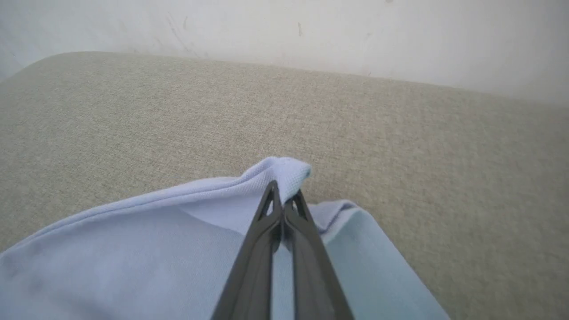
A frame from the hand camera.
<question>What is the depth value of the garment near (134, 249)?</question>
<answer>Estimated at 13.9 cm.</answer>
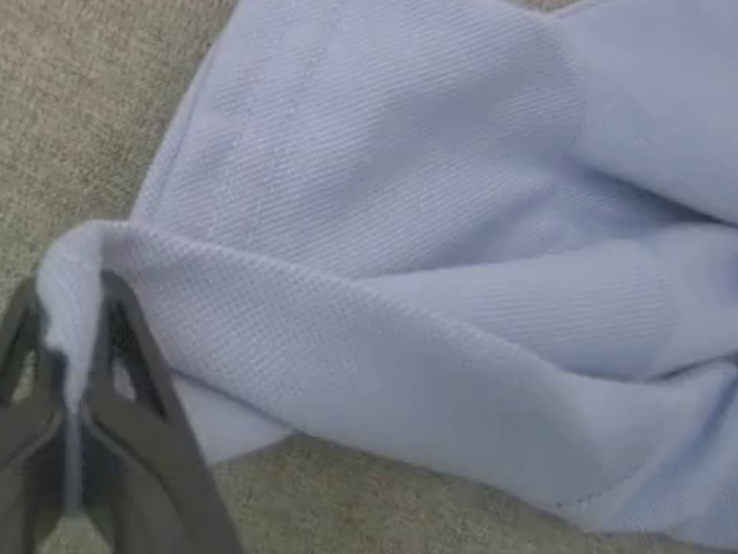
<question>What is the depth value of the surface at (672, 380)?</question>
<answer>Estimated at 19.6 cm.</answer>
